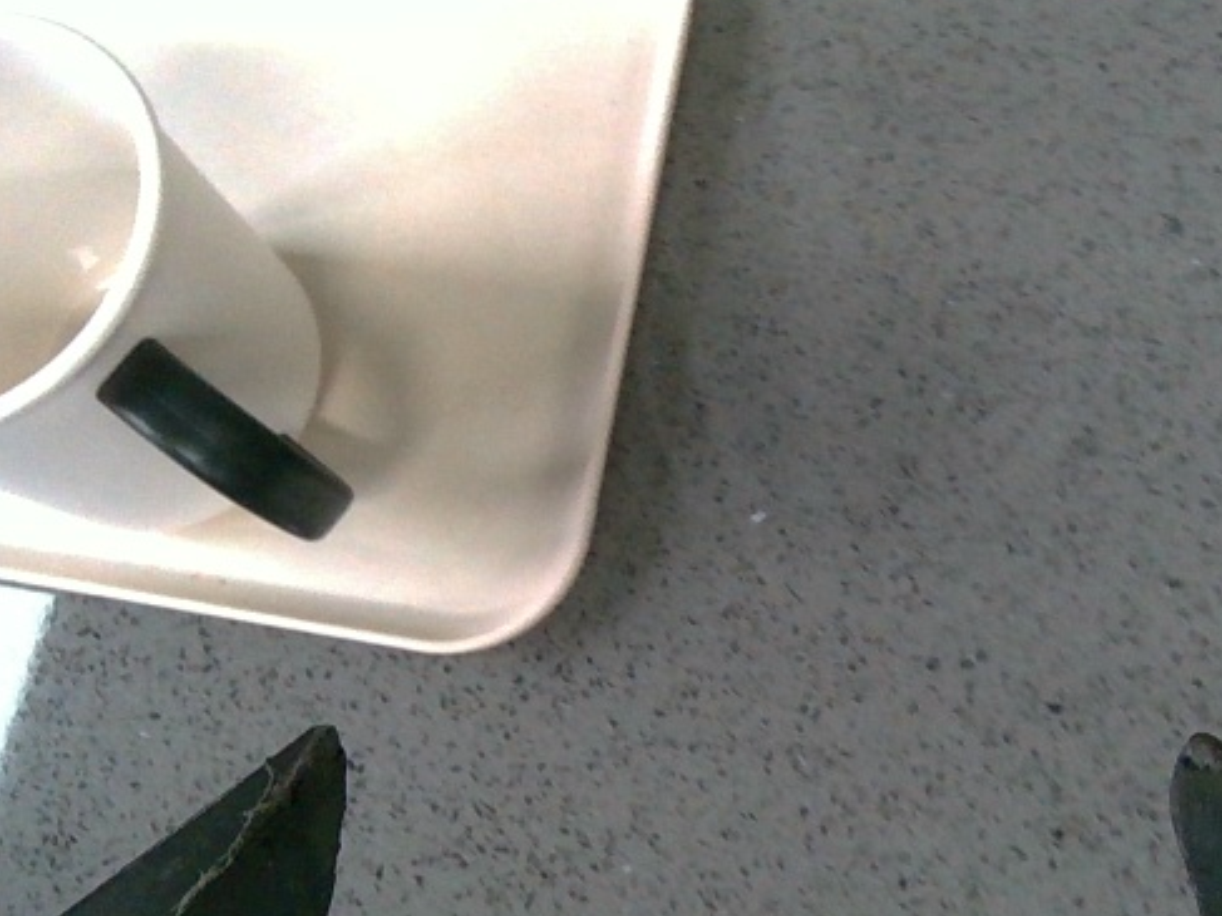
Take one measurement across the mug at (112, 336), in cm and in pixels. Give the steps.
Physical size: about 9.8 cm
Endpoints: (112, 56), (112, 523)
Size in the image = 523 - 56 = 467 px
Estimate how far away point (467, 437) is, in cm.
26.1
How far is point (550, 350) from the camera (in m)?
0.265
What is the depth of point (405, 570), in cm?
25.3
